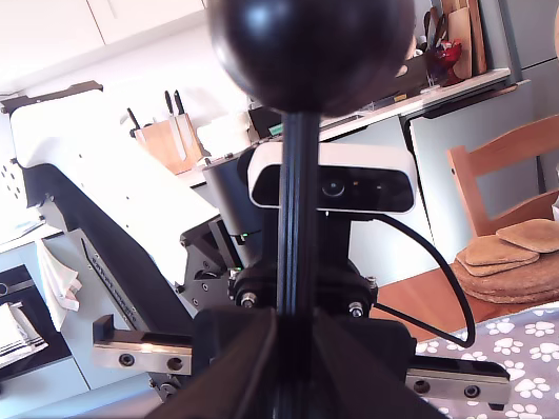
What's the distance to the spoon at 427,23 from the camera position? 2.25 meters.
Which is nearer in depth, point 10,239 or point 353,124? Point 353,124.
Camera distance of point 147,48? 2.43 meters.
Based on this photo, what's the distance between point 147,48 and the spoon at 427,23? 1.36 meters.
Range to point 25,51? 2.28 meters.
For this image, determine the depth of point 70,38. 2.27 meters.
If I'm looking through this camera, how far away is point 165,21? 2.25 meters.
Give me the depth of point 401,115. 2.01 meters.
